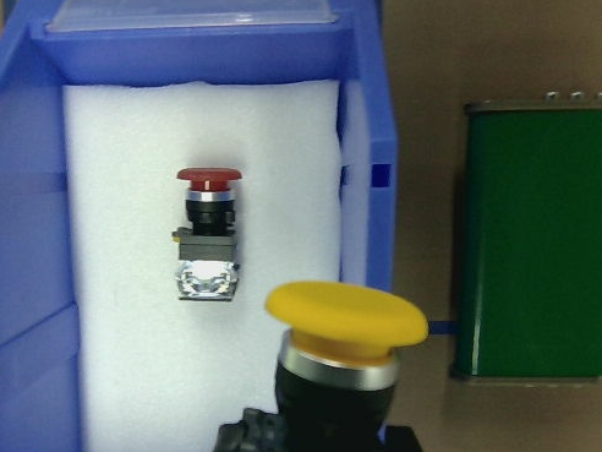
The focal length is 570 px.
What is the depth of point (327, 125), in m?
0.350
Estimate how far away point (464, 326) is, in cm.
33.3
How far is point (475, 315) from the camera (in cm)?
32.8
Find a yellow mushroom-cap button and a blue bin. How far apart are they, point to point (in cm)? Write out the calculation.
Yellow mushroom-cap button: at (343, 322), depth: about 13.2 cm
Blue bin: at (3, 178), depth: about 28.7 cm
Difference across the image: about 16.4 cm
Depth difference = 28.7 - 13.2 = 15.5 cm
Total distance = sqrt(difference across the image^2 + depth difference^2) = sqrt(16.4^2 + 15.5^2) = 22.6 cm
